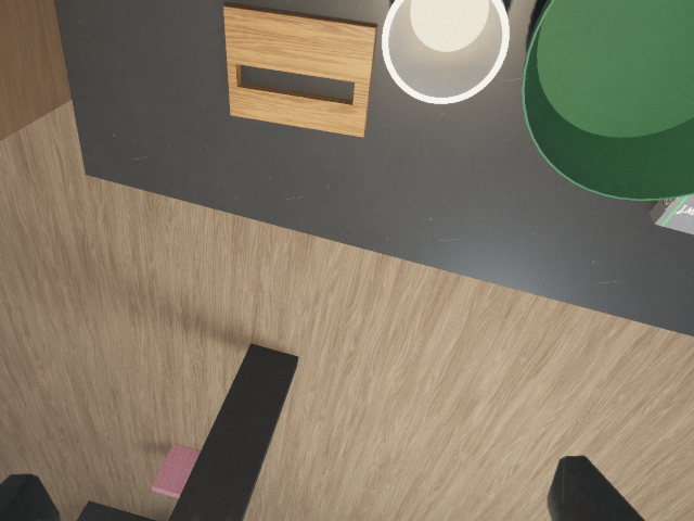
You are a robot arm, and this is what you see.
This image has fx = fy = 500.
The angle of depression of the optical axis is 51°.
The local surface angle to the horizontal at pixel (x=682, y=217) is 8°.
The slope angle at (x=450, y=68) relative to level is 85°.
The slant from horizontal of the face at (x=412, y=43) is 83°.
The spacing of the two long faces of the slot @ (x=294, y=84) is 21 mm.
